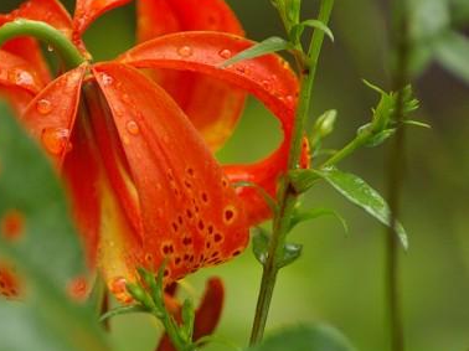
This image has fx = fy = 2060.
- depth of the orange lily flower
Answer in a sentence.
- From the viewpoint of this photo, the orange lily flower is 425mm away.
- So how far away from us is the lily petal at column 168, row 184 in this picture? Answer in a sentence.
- The lily petal at column 168, row 184 is at a depth of 430mm.
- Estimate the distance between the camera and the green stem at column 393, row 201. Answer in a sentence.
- The distance between the lens and the green stem at column 393, row 201 is 399mm.
